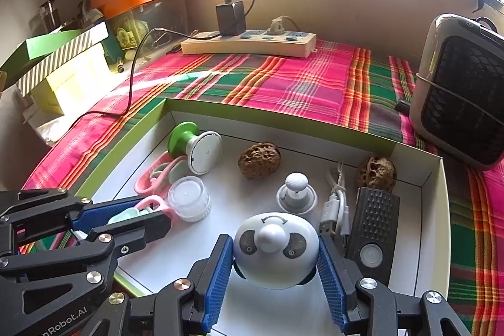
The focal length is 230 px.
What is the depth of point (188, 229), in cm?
14.6
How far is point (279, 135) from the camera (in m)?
0.18
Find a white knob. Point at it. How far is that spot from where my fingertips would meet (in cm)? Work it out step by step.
Where the fingertips would meet: at (273, 246), depth ~ 12.9 cm
White knob: at (270, 239), depth ~ 10.6 cm
Forward = object depth - fingertip depth = 10.6 - 12.9 = -2.3 cm
Right of the fingertips ~ -0.2 cm
Down from the fingertips ~ -1.0 cm
Straight-line distance = sqrt(forward**2 + right**2 + down**2) = sqrt((-2.3)**2 + (-0.2)**2 + (-1.0)**2) = 2.5 cm
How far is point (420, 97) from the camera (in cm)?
16.7
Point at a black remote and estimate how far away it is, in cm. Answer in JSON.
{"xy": [371, 242], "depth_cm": 11.1}
